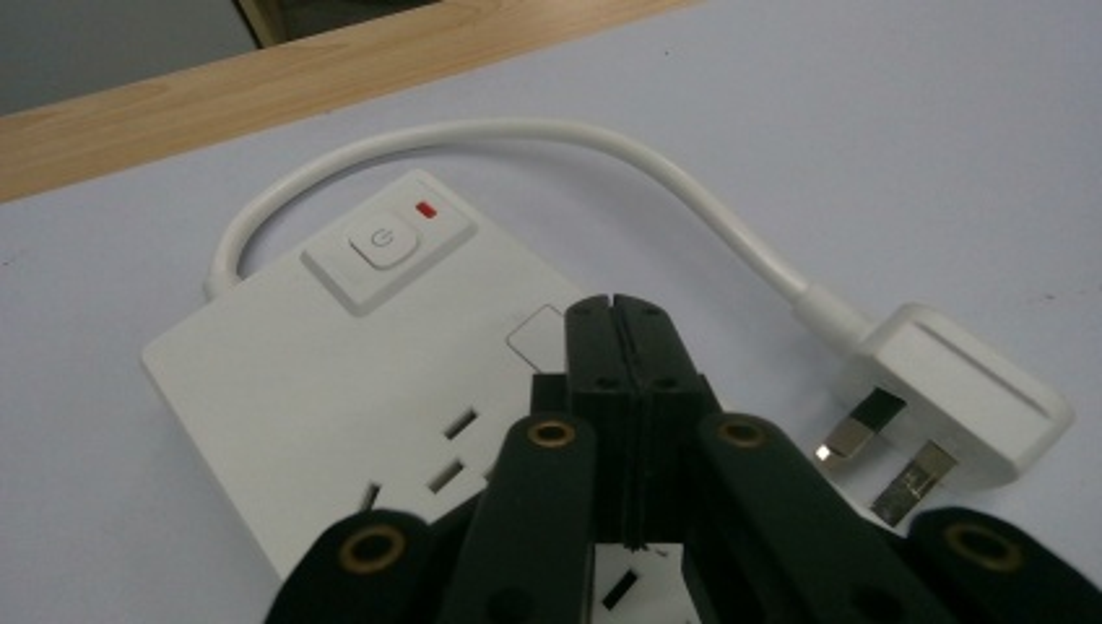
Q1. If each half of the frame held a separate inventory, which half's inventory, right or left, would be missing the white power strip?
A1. Right.

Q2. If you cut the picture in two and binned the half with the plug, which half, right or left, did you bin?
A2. Right.

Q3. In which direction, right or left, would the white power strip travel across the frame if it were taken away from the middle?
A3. Left.

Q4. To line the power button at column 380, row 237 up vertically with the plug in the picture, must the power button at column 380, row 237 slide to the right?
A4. Yes.

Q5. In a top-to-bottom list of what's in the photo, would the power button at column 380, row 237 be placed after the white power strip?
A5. No.

